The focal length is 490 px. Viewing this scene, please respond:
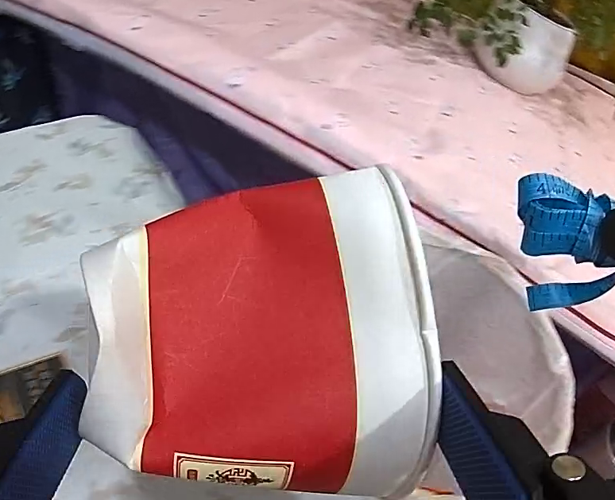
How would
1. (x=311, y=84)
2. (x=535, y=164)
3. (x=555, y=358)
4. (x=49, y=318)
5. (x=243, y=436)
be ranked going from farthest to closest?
1. (x=535, y=164)
2. (x=311, y=84)
3. (x=555, y=358)
4. (x=49, y=318)
5. (x=243, y=436)

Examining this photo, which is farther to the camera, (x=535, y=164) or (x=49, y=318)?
(x=535, y=164)

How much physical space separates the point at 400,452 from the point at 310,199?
6.7 centimetres

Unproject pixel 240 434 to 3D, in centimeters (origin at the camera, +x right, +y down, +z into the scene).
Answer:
(-1.4, 4.2, 10.4)

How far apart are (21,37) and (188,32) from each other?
34.0 centimetres

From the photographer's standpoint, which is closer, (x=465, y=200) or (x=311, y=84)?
(x=465, y=200)

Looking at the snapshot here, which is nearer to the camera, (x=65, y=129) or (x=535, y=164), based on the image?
(x=65, y=129)

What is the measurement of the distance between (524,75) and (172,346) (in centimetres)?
73.8

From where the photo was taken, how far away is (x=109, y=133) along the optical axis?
0.434 meters

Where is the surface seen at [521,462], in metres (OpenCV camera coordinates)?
(0.041, 0.039, 0.079)

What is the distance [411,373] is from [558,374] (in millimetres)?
339

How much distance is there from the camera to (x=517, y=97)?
696 millimetres

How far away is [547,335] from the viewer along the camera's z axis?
0.400 m

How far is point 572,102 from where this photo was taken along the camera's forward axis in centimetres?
78.1

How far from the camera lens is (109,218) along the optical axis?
1.193 ft

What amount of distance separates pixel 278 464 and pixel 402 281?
0.052 meters

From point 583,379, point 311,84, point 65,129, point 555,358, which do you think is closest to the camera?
point 555,358

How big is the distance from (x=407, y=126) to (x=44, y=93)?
61.3 cm

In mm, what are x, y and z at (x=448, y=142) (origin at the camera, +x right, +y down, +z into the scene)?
(161, -119, 527)

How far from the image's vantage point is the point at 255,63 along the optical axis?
0.490 meters

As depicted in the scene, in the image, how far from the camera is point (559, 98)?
768 millimetres

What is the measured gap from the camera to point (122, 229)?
0.360 metres

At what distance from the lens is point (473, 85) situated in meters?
0.668
